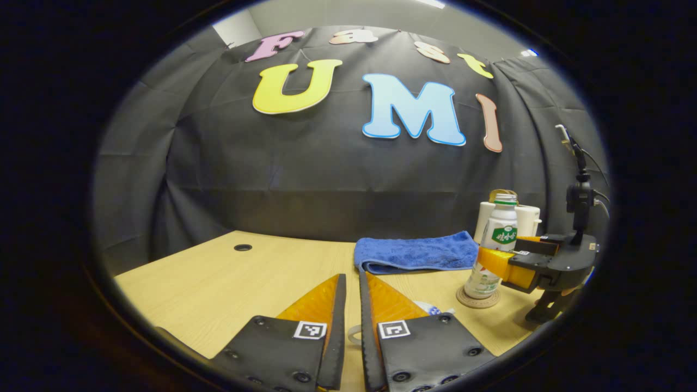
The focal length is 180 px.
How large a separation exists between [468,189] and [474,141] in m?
0.23

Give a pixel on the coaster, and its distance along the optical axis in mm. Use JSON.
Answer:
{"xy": [477, 302], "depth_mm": 190}

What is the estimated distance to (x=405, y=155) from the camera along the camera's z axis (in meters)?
0.56

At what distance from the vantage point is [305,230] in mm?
608

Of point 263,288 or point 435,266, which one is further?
point 435,266

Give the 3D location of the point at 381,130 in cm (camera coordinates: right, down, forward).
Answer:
(9.8, -27.2, 55.7)

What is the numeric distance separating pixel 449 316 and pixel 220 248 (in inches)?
22.98

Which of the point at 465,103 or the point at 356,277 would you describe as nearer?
the point at 356,277

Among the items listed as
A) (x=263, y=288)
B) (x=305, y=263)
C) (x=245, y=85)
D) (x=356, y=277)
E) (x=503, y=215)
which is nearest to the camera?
(x=503, y=215)

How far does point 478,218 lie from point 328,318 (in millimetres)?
667

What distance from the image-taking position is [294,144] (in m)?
0.56

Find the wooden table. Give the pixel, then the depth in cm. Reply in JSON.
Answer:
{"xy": [218, 288], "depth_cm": 21.4}

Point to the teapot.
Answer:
[433,309]

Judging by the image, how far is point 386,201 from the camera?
0.59 m

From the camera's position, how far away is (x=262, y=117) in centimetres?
53.5

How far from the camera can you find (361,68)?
21.10 inches

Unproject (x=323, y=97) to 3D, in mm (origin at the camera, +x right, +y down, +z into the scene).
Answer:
(-108, -429, 538)

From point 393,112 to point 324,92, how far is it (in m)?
0.27

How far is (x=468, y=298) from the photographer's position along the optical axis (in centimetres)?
21.4

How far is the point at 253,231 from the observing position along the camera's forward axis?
613mm
